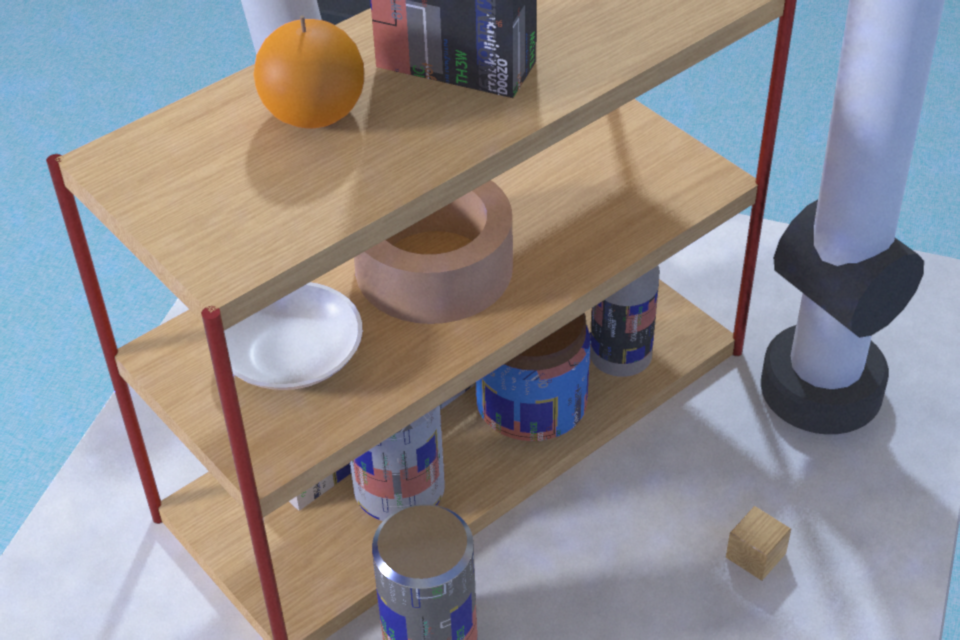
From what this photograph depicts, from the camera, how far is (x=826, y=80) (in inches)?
109.61

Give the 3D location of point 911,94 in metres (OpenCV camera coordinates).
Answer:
(0.277, -0.145, 0.956)

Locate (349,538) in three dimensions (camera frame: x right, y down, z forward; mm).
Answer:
(-96, 160, 1091)

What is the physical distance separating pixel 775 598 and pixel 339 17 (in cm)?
172.0

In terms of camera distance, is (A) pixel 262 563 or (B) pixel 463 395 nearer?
(A) pixel 262 563

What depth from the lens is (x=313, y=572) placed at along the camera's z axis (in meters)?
1.07

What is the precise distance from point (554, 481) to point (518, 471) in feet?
0.11

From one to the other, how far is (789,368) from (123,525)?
53.0cm

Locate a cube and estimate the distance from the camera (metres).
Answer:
(758, 543), 1.064 metres

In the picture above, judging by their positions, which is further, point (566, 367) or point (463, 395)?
point (463, 395)

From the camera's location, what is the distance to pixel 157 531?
1.12 meters

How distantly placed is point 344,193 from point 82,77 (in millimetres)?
2138

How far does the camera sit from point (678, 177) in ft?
3.65

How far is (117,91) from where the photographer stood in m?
2.81

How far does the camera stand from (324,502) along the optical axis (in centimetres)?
111.5

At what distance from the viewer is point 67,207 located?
2.948 ft

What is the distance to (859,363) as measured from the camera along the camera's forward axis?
3.774ft

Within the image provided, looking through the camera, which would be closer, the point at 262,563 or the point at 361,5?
the point at 262,563
